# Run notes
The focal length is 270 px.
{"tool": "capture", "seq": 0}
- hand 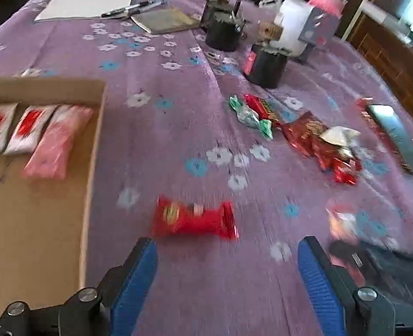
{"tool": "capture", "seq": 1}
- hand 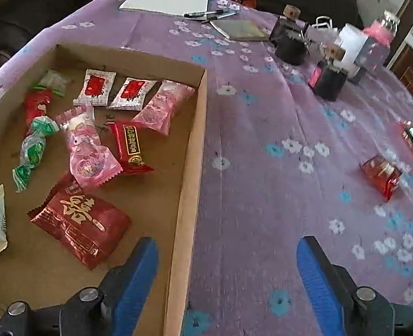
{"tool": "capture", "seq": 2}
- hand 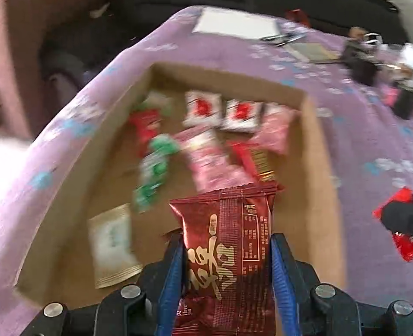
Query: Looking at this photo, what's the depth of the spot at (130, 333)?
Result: Depth: 2.4 inches.
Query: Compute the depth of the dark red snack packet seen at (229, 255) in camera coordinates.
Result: 4.0 inches from the camera.
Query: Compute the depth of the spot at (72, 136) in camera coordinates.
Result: The depth is 9.6 inches.
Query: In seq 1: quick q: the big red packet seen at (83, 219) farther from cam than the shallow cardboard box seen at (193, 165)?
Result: No.
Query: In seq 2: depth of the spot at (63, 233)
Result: 6.6 inches from the camera.
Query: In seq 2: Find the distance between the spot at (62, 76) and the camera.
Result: Looks like 41.7 inches.
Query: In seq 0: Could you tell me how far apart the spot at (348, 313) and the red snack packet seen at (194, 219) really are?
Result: Roughly 5.7 inches.
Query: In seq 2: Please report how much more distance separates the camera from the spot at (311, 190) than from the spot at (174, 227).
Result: Looks like 1.2 inches.
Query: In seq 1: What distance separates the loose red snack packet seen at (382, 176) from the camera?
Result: That's 11.4 inches.
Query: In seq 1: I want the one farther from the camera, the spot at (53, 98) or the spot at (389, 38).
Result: The spot at (389, 38) is further away.
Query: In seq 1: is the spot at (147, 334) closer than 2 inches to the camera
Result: No.
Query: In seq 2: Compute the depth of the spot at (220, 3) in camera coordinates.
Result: About 48.8 inches from the camera.
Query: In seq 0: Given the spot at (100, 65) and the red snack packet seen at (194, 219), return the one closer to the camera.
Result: The red snack packet seen at (194, 219) is nearer the lens.
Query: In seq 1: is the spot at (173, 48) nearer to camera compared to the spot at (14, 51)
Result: Yes.
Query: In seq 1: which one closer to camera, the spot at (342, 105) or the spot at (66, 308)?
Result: It looks like the spot at (66, 308) is nearer.
